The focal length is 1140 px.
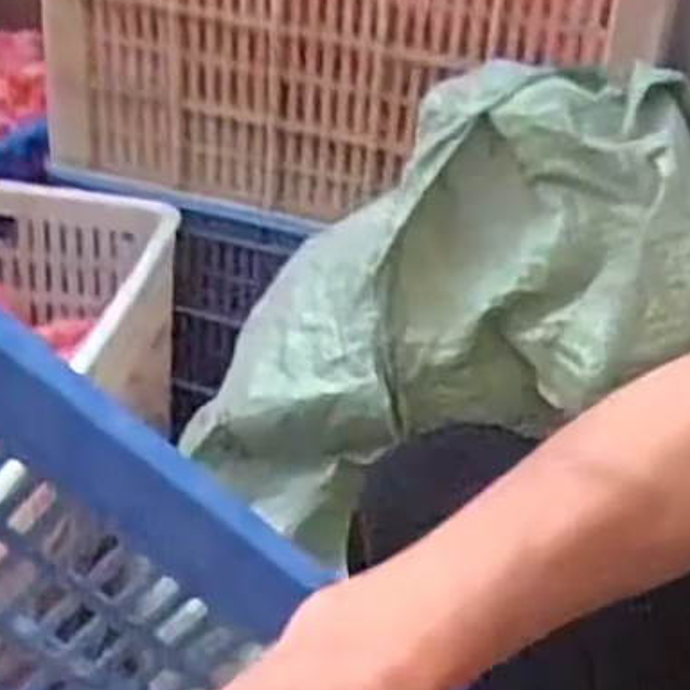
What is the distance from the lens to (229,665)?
0.499m

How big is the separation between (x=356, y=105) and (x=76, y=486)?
72.9cm

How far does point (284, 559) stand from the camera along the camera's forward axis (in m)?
0.471

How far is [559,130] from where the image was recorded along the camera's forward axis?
0.520 m

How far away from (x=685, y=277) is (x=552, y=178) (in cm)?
10.2

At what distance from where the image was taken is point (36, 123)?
4.563 ft

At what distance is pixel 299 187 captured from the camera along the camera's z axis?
1228 millimetres

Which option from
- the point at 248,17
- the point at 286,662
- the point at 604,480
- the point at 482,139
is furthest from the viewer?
the point at 248,17

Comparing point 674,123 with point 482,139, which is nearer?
point 674,123

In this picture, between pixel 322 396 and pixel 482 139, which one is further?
pixel 322 396

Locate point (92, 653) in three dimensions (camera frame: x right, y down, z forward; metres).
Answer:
(-0.111, 0.136, 0.506)

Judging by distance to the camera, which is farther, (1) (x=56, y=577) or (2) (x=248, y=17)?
(2) (x=248, y=17)

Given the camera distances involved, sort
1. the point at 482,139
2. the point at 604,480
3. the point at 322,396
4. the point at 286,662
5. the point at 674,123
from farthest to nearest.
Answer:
the point at 322,396 → the point at 482,139 → the point at 674,123 → the point at 604,480 → the point at 286,662

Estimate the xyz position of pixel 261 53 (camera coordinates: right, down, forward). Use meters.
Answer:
(-0.080, -0.284, 1.139)

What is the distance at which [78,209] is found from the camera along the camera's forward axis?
46.88 inches

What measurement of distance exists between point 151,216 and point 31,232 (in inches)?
5.09

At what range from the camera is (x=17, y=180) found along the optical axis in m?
1.206

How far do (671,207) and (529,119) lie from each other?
0.097 metres

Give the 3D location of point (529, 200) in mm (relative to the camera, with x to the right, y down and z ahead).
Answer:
(87, -68, 538)

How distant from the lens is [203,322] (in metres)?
1.192

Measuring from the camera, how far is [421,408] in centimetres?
57.2

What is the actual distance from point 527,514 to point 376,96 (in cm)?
82.3

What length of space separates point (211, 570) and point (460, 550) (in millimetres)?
159
